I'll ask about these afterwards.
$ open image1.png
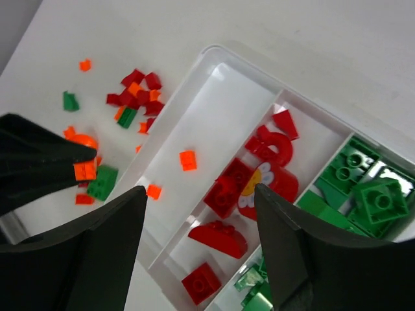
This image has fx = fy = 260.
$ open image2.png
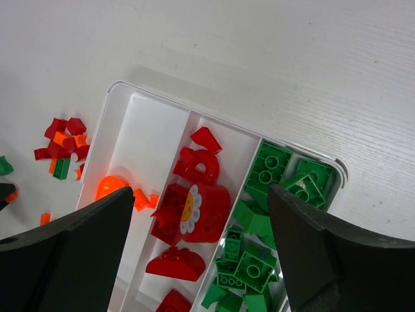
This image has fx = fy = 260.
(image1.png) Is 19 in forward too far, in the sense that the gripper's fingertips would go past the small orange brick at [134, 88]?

yes

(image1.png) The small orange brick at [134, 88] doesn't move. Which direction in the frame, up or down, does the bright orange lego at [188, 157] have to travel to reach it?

up

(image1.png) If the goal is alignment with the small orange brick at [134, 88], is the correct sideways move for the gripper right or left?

left

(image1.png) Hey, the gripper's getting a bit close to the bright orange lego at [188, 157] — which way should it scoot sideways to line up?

left

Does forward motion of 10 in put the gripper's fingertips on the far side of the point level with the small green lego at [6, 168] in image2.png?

yes

